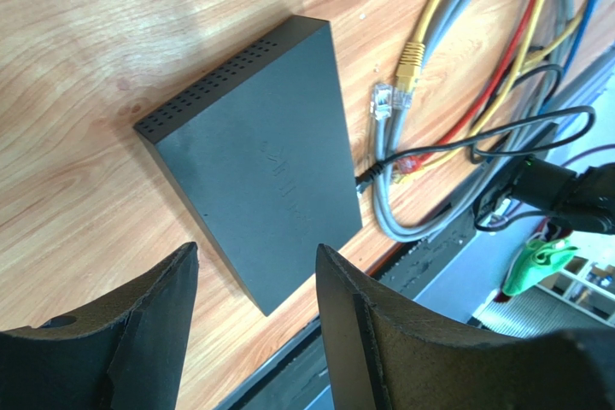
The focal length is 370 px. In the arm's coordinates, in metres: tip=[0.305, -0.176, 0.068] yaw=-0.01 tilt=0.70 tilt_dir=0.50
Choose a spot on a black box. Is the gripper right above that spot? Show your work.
Black box: at (246, 136)
Spot straight below the gripper: (206, 210)
Gap right in the image ≈ 0.023 m
Gap up in the image ≈ 0.033 m
Image right, in the arm's axes = (cos(yaw), sin(yaw)) = (cos(-0.01), sin(-0.01)) = (1.000, -0.010)
Image up, in the arm's axes = (-sin(yaw), cos(yaw)) = (0.010, 1.000)
Move = gap right * image right + gap up * image up = 0.023 * (1.000, -0.010) + 0.033 * (0.010, 1.000) = (0.023, 0.033) m
Target = tip + move = (0.305, -0.176) + (0.023, 0.033) = (0.328, -0.143) m
Distance to move = sqrt(0.023^2 + 0.033^2) = 0.040 m
Lined up (within 0.02 m)? 0.040 >= 0.02, so no
